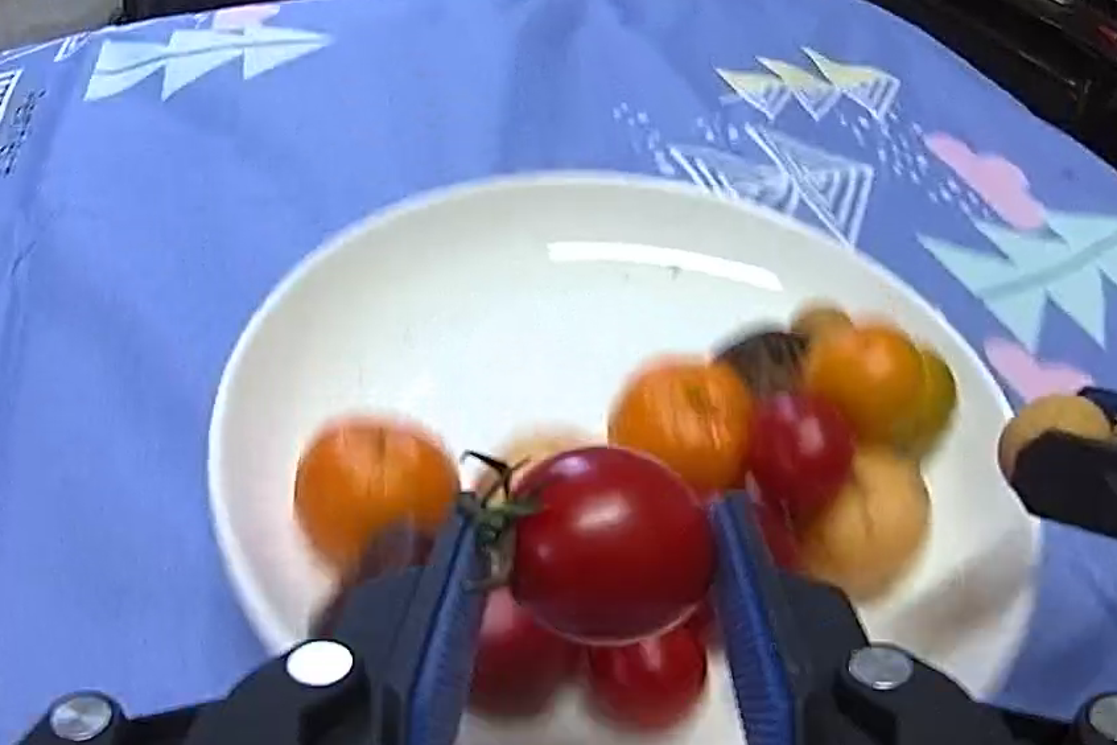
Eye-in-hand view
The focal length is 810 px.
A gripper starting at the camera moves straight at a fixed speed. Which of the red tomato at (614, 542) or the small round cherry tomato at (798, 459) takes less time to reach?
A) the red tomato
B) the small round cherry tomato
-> A)
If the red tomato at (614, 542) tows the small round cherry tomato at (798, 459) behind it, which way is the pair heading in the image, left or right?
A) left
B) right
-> A)
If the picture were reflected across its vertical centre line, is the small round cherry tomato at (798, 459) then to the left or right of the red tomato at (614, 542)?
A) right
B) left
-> B)
